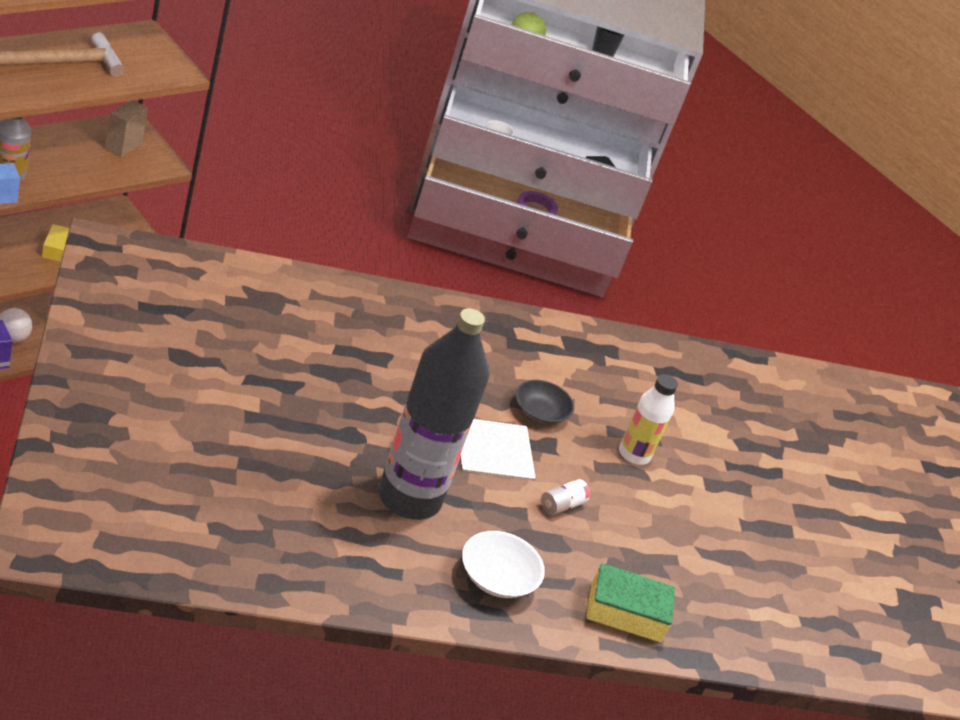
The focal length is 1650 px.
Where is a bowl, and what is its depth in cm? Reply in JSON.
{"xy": [544, 401], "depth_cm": 239.1}
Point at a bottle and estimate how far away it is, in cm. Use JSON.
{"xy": [436, 421], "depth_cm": 203.5}
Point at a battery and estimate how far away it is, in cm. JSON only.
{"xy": [565, 497], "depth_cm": 220.9}
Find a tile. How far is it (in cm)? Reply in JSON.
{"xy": [498, 450], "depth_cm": 228.3}
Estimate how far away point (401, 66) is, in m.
4.75
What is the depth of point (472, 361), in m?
2.00
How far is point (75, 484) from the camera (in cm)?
203.1
